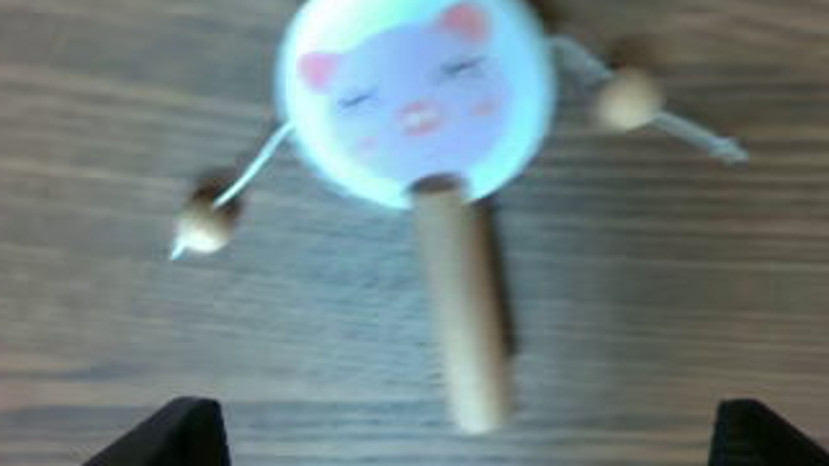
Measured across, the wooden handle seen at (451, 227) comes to 13 mm.
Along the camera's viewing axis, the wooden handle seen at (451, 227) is 164 mm out.
